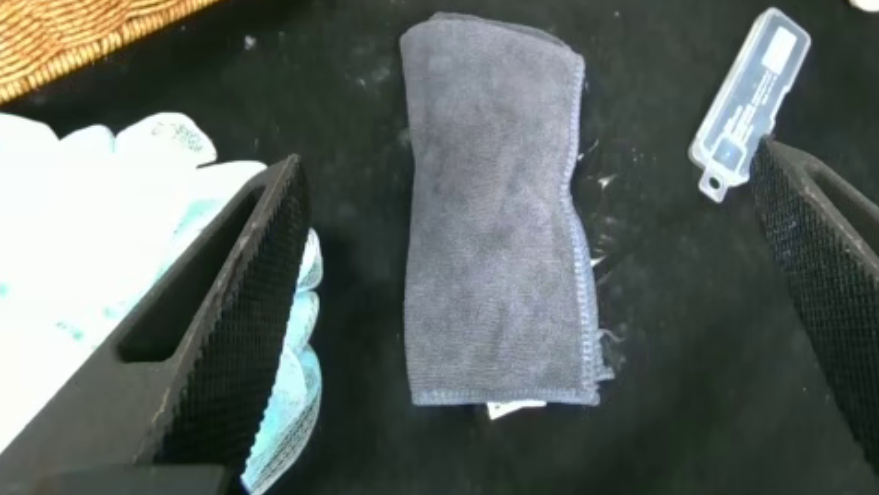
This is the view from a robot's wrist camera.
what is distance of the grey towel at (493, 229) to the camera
~267 millimeters.
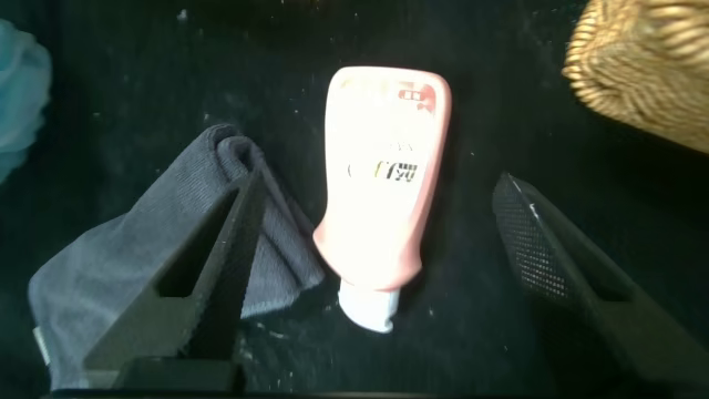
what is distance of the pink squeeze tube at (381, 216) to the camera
~154 millimeters.
